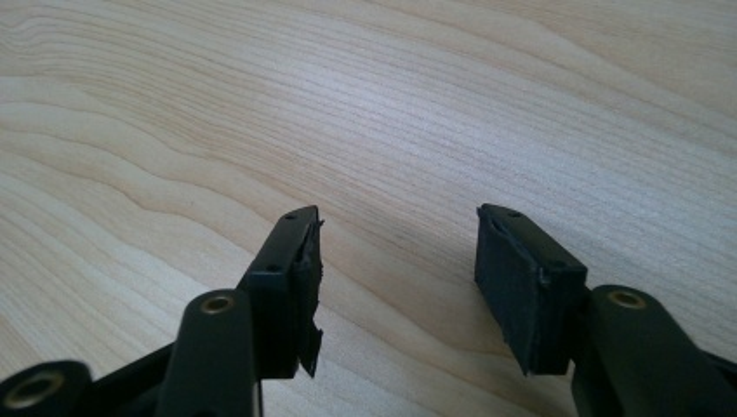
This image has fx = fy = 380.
1. closer one? point column 616, row 21 / point column 673, row 235
That's point column 673, row 235.
2. How far is point column 527, row 384 from me, looking through this camera?
105 millimeters from the camera.
3. Point column 362, row 249 — depth?
That's 128 millimeters.
